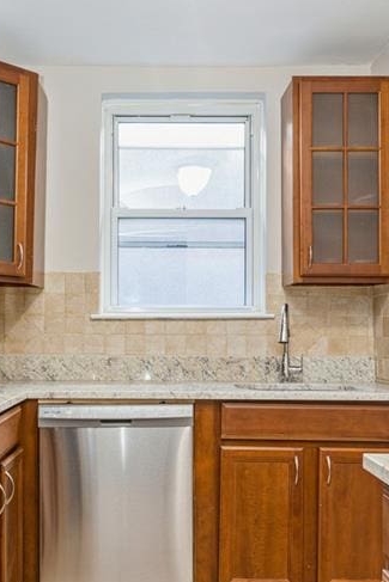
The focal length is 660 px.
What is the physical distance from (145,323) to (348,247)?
106cm

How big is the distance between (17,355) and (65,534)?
990mm

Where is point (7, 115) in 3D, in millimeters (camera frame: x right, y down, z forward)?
(-846, -796, 2992)

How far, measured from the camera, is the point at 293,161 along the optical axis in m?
3.14

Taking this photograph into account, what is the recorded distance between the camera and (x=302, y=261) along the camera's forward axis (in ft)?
10.1

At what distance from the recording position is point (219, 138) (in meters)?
3.51

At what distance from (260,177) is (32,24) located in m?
1.32

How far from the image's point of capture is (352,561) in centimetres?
268

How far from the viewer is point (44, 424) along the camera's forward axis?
8.79 feet

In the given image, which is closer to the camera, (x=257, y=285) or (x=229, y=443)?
(x=229, y=443)

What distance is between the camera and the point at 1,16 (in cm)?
282

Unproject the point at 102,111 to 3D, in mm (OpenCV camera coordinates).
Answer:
(-475, -924, 3414)

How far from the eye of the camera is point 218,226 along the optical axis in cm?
348

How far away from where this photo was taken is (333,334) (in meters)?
3.35

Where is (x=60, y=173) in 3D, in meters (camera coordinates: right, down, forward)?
(-0.69, -0.60, 3.38)

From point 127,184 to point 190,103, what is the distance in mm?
536

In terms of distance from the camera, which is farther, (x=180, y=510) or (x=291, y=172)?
(x=291, y=172)

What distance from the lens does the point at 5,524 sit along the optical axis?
2.35m

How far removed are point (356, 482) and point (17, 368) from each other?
1.69 meters

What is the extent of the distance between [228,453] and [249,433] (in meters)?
0.12

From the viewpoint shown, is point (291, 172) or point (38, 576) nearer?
point (38, 576)
